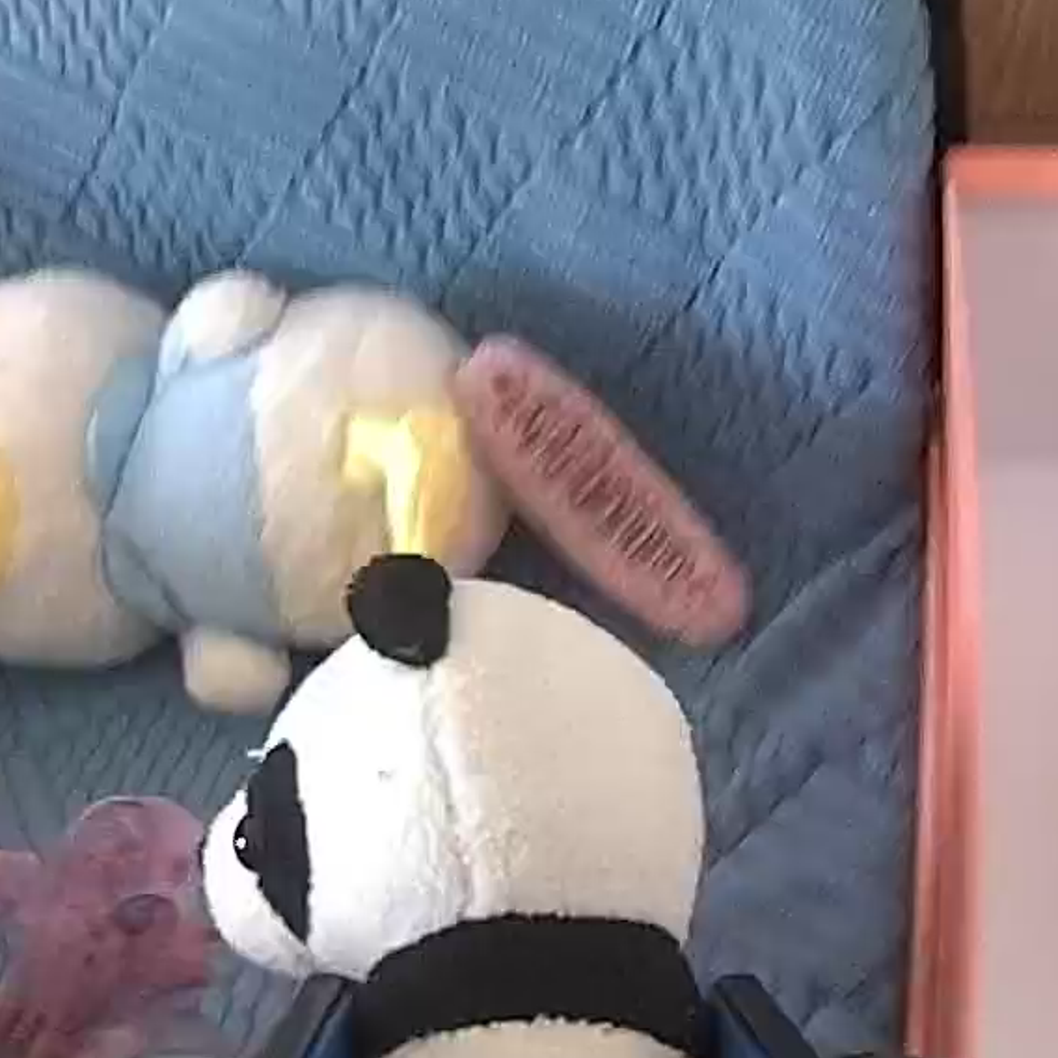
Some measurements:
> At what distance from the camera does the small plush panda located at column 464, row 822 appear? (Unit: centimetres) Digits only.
13.2
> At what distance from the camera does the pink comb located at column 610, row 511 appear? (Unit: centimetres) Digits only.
40.0
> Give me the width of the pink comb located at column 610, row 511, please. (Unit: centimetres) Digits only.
3.8
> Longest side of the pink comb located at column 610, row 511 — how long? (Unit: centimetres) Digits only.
11.6
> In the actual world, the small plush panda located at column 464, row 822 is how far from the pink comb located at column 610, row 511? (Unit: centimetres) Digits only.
27.9
